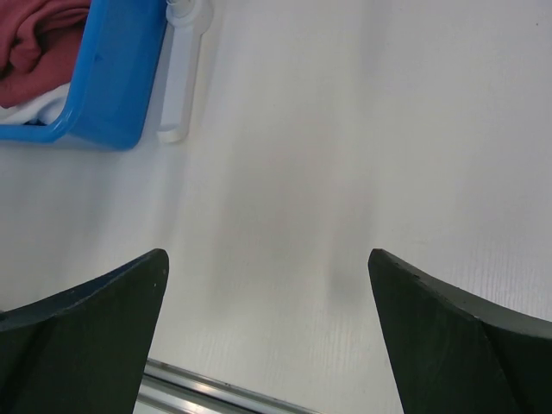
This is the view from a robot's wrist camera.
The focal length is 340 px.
From the lens, the table at pixel (x=267, y=259) is about 362 mm away.
Seen from the camera, the spot at (x=461, y=171) lies at a depth of 313 mm.
The camera is separated from the spot at (x=517, y=228) by 289 mm.
The spot at (x=470, y=62) has a depth from the camera of 328 mm.
In the depth comparison of the spot at (x=263, y=189) and the spot at (x=301, y=375), the closer one is the spot at (x=301, y=375).
The straight-line distance between the spot at (x=263, y=189) and the table at pixel (x=267, y=259) is 78 mm.
